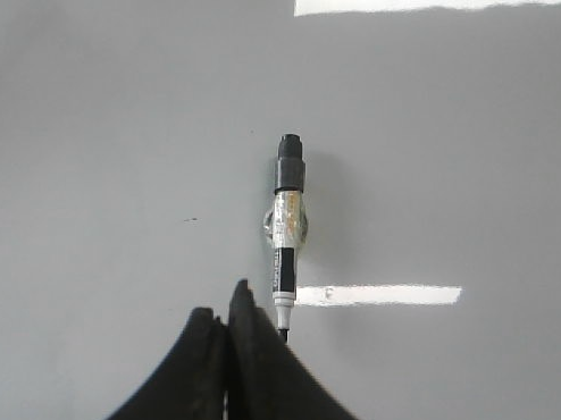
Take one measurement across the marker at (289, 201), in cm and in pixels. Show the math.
True span ~ 12.8 cm
Edge pixels: (289, 134), (289, 328)
Span in the image = 328 - 134 = 194 px
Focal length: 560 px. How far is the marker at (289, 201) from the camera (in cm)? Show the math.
Depth = focal length * true span / span in the image = 560 * 12.8 / 194 = 36.9 cm
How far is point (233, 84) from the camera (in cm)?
40.1
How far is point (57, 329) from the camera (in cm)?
36.7
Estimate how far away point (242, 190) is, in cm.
38.6
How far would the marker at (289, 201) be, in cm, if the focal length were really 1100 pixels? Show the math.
Depth = focal length * true span / span in the image = 1100 * 12.8 / 194 = 72.6 cm
